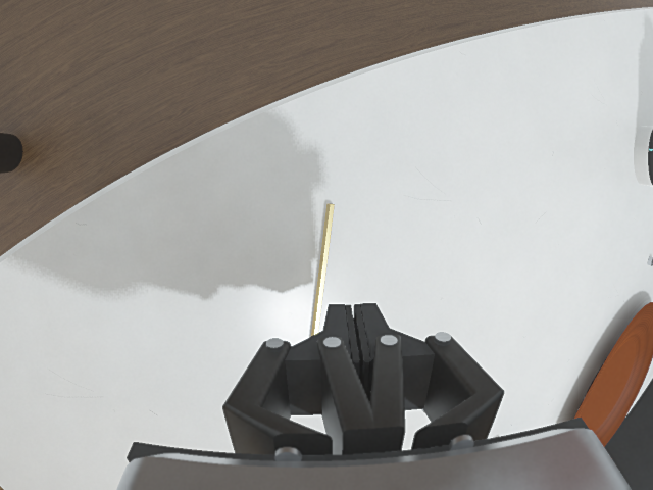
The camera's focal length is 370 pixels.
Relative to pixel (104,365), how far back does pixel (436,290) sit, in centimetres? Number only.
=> 5.2
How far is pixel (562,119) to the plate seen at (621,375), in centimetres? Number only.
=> 34.1
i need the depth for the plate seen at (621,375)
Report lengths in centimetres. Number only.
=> 32.7
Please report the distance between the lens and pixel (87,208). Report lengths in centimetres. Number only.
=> 11.1
